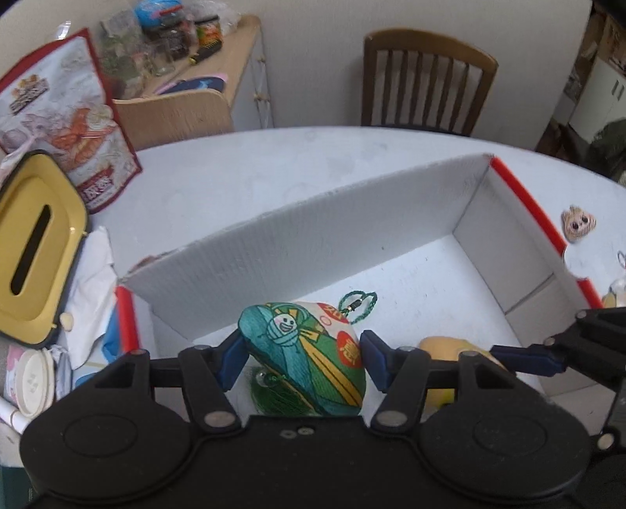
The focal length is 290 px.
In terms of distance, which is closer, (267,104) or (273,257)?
(273,257)

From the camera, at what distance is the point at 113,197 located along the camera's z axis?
0.32 meters

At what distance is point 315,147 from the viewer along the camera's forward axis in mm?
353

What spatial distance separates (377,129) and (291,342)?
34.6 cm

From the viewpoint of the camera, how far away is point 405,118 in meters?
0.91

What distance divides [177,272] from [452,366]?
14.7 cm

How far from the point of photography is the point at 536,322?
19.3 centimetres

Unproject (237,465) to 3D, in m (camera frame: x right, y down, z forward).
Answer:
(-0.013, 0.038, 0.046)

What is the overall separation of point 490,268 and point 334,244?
0.16 metres

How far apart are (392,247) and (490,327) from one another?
12.3 cm

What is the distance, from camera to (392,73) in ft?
2.51

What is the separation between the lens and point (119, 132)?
277 millimetres

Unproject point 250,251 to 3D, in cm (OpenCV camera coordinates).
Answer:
(-3.4, -1.0, 17.4)

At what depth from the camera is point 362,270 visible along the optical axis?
261mm

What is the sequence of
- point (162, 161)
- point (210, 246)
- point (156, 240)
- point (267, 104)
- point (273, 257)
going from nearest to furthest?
point (210, 246) < point (273, 257) < point (156, 240) < point (162, 161) < point (267, 104)

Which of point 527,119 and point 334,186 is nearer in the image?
point 334,186

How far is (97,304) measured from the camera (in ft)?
0.80

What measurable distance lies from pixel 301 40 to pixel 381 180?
0.89m

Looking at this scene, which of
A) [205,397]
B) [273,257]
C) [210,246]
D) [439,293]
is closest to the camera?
[205,397]

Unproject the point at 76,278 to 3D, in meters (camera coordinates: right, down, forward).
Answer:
(-0.270, 0.013, 0.262)

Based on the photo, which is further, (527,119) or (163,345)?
(527,119)

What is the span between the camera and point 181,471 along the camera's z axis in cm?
4.2

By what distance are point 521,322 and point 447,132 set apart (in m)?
0.94
